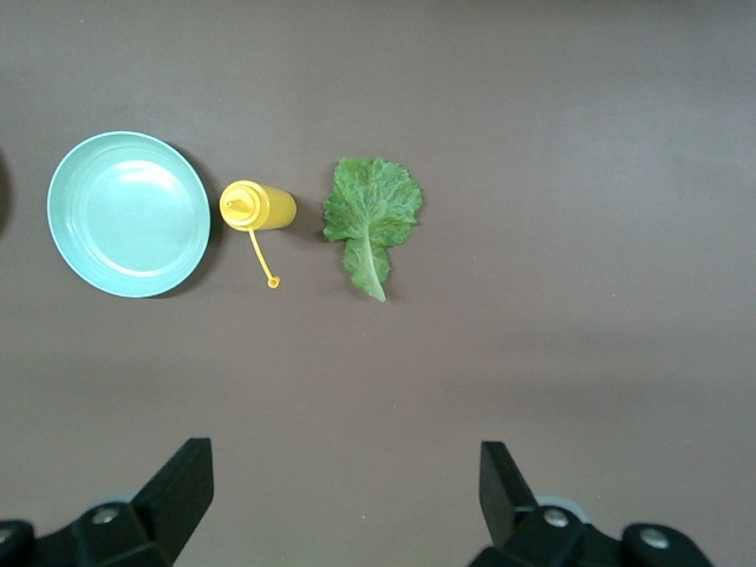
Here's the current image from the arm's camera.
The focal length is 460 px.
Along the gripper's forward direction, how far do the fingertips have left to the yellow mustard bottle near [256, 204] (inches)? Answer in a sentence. Looking down the gripper's axis, the fingertips are behind the yellow mustard bottle near [256, 204] by 10.7 in.
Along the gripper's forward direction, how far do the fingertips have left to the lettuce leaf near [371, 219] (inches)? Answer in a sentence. Looking down the gripper's axis, the fingertips are behind the lettuce leaf near [371, 219] by 15.6 in.
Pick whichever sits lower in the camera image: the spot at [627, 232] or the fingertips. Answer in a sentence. The fingertips are lower in the camera image.
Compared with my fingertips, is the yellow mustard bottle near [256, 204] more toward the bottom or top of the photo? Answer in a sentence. The yellow mustard bottle near [256, 204] is closer to the top edge than the fingertips.
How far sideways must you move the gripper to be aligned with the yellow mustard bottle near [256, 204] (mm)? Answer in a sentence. I need to move sideways to line up with the yellow mustard bottle near [256, 204], and the move is 101 mm to the left.
